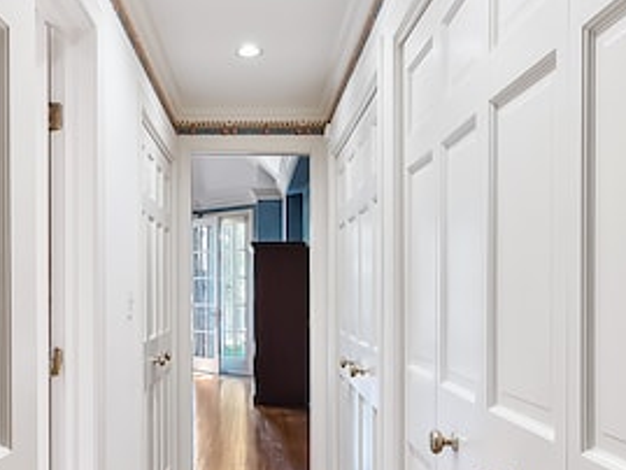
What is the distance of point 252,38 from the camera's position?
2893mm

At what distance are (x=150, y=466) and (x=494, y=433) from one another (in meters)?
2.13

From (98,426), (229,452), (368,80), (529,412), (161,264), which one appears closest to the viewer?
(529,412)

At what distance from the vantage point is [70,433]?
75.0 inches

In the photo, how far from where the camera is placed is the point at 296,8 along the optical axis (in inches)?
103

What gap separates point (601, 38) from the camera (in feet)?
3.22

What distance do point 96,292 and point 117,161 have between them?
0.52 m

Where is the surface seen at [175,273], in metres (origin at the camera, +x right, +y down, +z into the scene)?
(-0.76, 0.21, 3.80)

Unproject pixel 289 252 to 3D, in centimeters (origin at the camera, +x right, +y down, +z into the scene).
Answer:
(-27, 20, 741)

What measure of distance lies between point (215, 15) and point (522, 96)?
1663mm

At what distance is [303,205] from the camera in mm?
8076

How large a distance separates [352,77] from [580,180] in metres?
2.11

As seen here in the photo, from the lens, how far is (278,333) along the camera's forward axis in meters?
7.32

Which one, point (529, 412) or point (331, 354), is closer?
point (529, 412)

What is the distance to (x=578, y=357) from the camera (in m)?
0.99

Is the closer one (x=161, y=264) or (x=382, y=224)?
(x=382, y=224)

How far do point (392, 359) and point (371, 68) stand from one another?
1.05 metres

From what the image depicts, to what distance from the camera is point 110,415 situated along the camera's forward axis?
2102 mm

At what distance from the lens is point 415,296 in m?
1.98

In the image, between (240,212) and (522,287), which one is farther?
(240,212)

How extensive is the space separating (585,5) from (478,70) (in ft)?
1.46

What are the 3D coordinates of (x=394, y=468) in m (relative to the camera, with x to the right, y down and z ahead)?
(0.24, 0.70, 2.09)

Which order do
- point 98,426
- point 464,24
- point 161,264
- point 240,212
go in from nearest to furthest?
point 464,24 → point 98,426 → point 161,264 → point 240,212
